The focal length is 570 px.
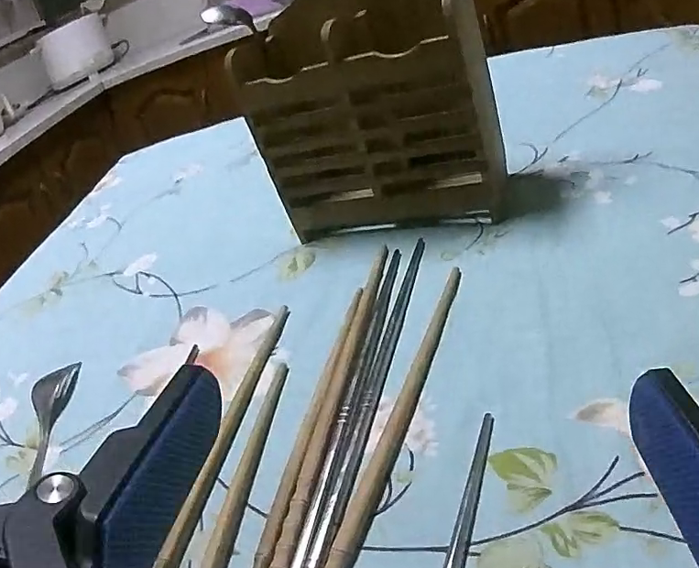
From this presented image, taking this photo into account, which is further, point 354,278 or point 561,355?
point 354,278

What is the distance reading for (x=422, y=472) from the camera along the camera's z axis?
201mm

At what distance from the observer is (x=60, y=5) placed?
193.6cm

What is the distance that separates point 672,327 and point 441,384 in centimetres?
10.1

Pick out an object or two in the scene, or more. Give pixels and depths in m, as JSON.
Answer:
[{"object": "wooden utensil holder", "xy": [374, 126], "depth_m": 0.304}]

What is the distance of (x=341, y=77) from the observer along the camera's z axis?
290mm

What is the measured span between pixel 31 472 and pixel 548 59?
55.5cm

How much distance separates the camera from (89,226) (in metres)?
0.548

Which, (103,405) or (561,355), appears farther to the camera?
(103,405)

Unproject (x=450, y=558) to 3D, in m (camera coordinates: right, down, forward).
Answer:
(0.031, 0.092, 0.169)

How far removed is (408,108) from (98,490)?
0.844 ft

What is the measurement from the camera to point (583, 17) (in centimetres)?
107.9

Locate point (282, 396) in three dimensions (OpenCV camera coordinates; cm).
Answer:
(-3.2, 5.3, 26.0)

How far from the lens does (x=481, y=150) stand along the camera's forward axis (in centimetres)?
29.3

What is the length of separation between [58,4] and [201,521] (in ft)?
7.977

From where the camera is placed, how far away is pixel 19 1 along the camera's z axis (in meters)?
1.733

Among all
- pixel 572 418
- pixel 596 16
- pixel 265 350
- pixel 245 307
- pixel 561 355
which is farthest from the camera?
pixel 596 16

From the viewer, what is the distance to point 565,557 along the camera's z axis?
0.154 metres
